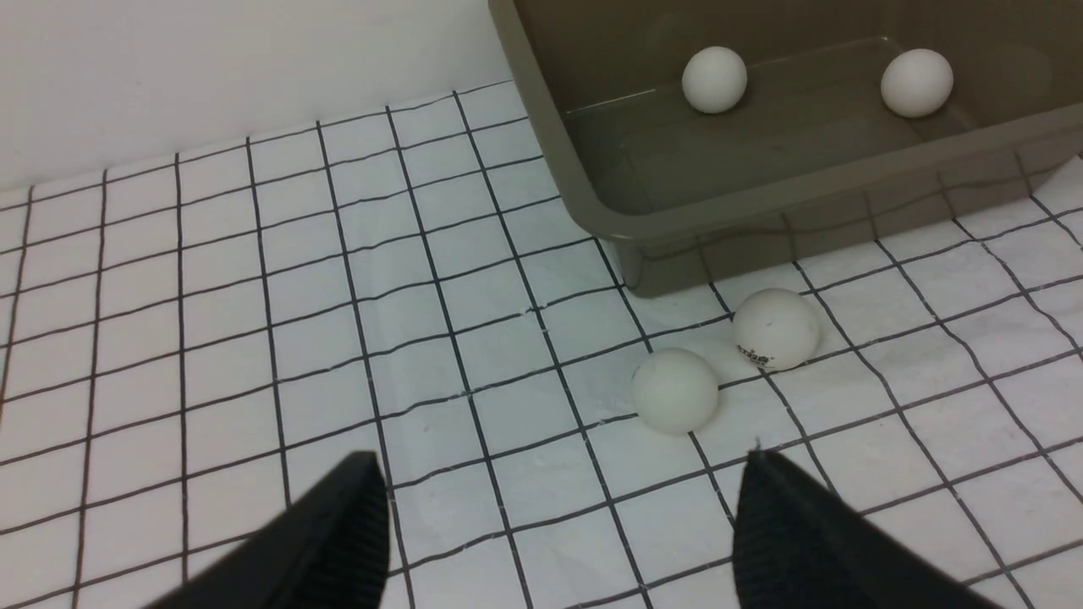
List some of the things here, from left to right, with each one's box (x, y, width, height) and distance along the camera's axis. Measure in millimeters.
- dark brown tray: [489, 0, 594, 296], 468 mm
- white ball: [631, 348, 88, 87], 347 mm
- white ball: [682, 47, 65, 66], 475 mm
- white ball: [734, 288, 86, 82], 358 mm
- white ball: [881, 49, 73, 69], 457 mm

